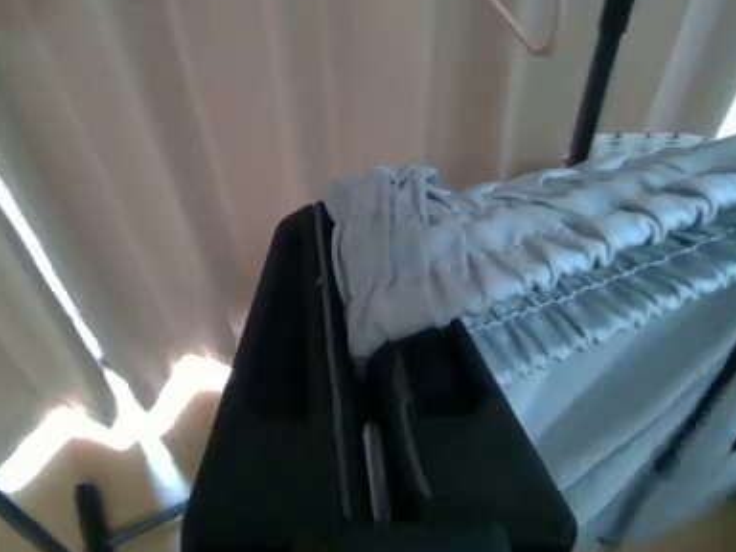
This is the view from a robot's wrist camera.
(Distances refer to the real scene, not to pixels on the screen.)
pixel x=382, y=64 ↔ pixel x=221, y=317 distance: 0.494 metres
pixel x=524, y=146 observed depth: 1.128 metres
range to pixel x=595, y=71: 0.640 metres
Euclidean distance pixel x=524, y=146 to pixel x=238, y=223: 0.528 metres
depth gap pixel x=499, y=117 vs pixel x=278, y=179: 0.148 metres
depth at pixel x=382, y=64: 0.861 metres
